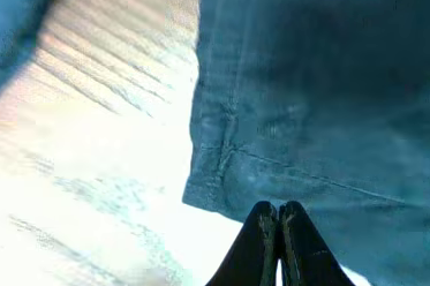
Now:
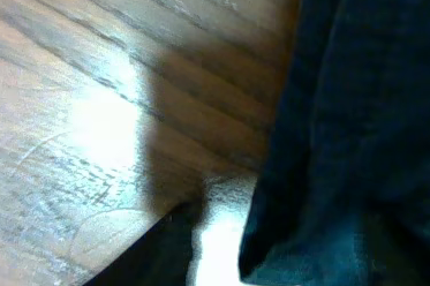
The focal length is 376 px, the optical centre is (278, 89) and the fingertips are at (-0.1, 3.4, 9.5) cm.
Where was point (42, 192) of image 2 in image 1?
[130, 185]
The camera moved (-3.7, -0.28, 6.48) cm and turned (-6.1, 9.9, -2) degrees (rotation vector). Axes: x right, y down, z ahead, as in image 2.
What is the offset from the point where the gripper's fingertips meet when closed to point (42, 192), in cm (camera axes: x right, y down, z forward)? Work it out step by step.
In image 1: (130, 185)
Lens distortion: small
Without the rotation = (130, 185) rotated by (6.1, -9.9, 2) degrees = (50, 143)
Shift in y = 143 − 192 = -49 px
Pixels from centre = 143 − 89 = 54 px
Depth = (focal length × move down − pixels from centre × move ahead) ÷ shift = (376 × (-0.28) − 54 × 6.48) ÷ (-49) = (-105.28 − 349.92) ÷ (-49) = -455.2 ÷ (-49) = 9.3 cm
Right of the camera = (x − centre x) × depth ÷ focal length = (42 − 278) × 9.3 ÷ 376 = -5.8 cm
Down from the camera = (y − centre y) × depth ÷ focal length = (192 − 89) × 9.3 ÷ 376 = 2.5 cm
Offset = (right, down, depth) − fingertips = (-5.8, 2.5, 9.3) − (-0.1, 3.4, 9.5) = (-5.7, -0.9, -0.2) cm
If I closed now, would that point be between the fingertips? no
